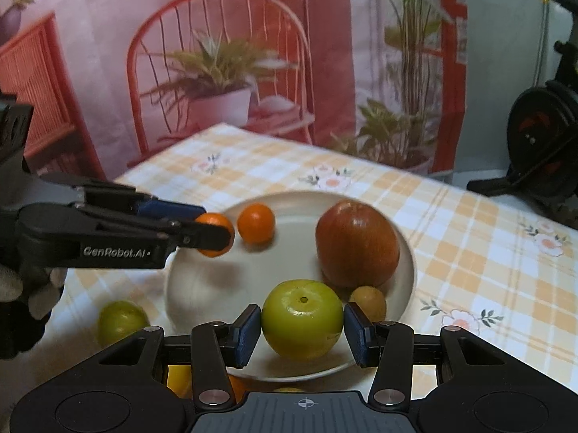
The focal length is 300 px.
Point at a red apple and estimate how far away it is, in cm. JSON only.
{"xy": [356, 245], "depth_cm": 19.9}
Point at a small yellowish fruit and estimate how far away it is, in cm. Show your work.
Pixel: (370, 302)
Opposite edges: (356, 288), (385, 315)
Size in pixels = √((385 − 356)² + (315 − 288)²) = 40 px
True size ≈ 2.7 cm
Depth = focal length × true size / size in pixels = 300 × 2.7 / 40 = 20.2 cm
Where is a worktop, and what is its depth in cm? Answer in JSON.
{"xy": [496, 265], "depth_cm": 23.1}
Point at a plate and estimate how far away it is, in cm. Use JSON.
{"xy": [408, 277], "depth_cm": 20.5}
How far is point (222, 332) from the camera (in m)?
0.100
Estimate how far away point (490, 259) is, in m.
0.237
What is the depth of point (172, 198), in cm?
36.9
